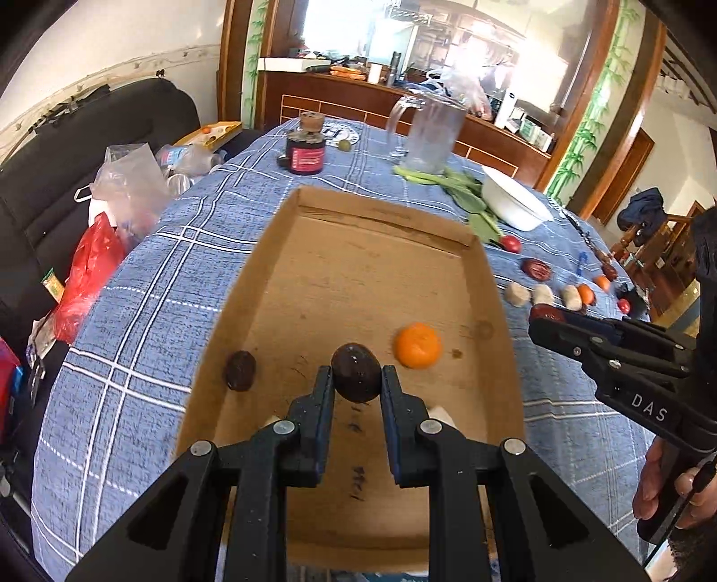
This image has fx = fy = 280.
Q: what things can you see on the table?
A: there's a shallow brown box, a clear pitcher, a white bowl, a dark jar with a red label, green leaves, and some small fruit-like items in orange, red, dark brown and off-white.
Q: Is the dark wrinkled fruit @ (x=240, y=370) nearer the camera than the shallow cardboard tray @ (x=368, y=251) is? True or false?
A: true
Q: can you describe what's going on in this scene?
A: a black gripper is holding a dark brown round item over a shallow brown box on a table with a blue checked cloth. more small items, some green leaves, a white bowl and a clear pitcher sit around the box. a hand on the right is holding another black gripper, and there's a black sofa with bags on the left.
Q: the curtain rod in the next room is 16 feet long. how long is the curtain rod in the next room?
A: the curtain rod in the next room is 16 feet long.
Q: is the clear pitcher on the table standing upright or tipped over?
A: the clear pitcher is standing upright.
